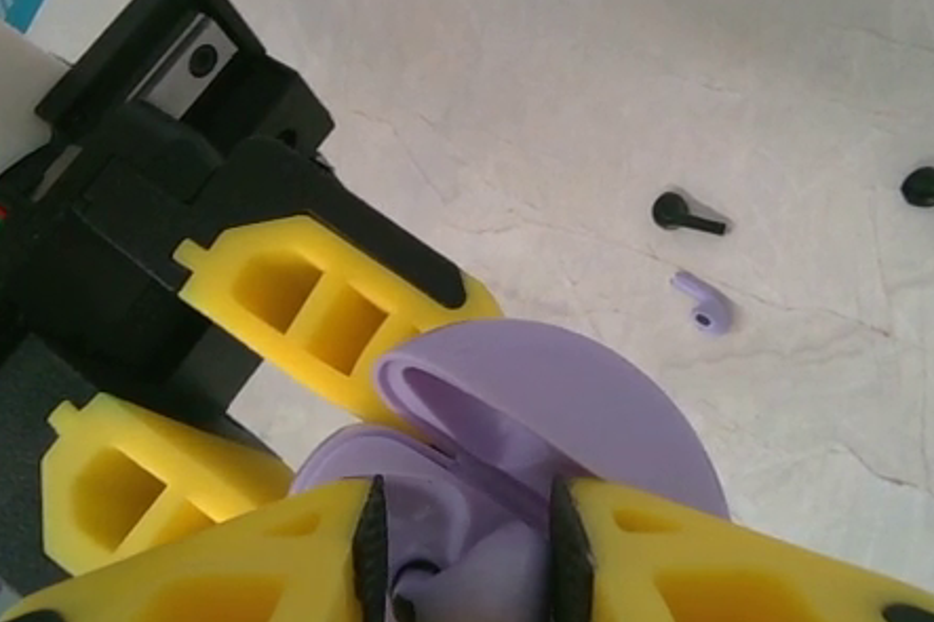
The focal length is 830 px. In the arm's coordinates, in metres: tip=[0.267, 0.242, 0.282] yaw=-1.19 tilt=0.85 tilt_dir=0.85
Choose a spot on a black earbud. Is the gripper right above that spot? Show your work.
Black earbud: pixel (928, 186)
Spot straight below the gripper: (465, 521)
Offset right in the image ≈ 0.067 m
Offset up in the image ≈ 0.102 m
Image right, in the arm's axes = (cos(yaw), sin(yaw)) = (cos(-1.19), sin(-1.19)) = (0.372, -0.928)
Image up, in the arm's axes = (-sin(yaw), cos(yaw)) = (0.928, 0.372)
Move = offset right × image right + offset up × image up = 0.067 × (0.372, -0.928) + 0.102 × (0.928, 0.372) = (0.120, -0.024) m
Goal = tip + move = (0.267, 0.242) + (0.120, -0.024) = (0.387, 0.218) m
Distance to move = √(0.120² + (-0.024)²) = 0.122 m
Lined up (within 0.02 m)? 0.122 ≥ 0.02, so no
